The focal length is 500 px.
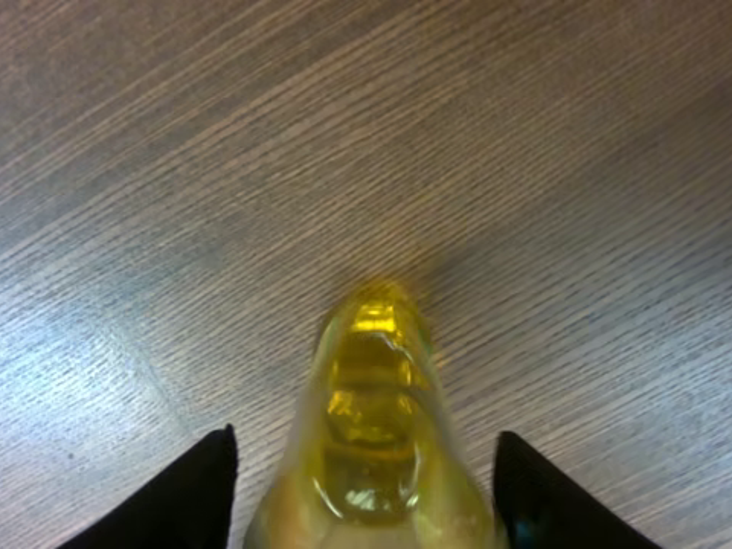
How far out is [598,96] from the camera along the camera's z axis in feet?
0.603

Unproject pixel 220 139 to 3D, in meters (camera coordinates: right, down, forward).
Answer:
(-0.055, -0.051, 0.187)

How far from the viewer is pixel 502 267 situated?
19.5 centimetres

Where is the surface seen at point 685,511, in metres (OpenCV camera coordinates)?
(0.138, 0.102, 0.212)

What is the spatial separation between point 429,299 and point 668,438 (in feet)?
0.386

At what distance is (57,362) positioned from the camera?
0.661ft

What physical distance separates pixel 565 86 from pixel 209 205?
0.142 meters

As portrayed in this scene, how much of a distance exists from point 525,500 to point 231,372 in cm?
14.9

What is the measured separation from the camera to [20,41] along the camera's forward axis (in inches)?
7.17

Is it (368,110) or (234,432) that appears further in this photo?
(234,432)

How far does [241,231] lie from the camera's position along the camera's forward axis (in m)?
0.193

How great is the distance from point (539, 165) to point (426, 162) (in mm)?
43

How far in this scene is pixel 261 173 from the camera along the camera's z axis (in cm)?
18.9

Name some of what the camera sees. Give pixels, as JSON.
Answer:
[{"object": "bottle", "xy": [372, 412]}]

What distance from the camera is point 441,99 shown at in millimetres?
185

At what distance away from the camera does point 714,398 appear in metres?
0.203

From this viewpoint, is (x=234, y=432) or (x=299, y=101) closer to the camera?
(x=299, y=101)
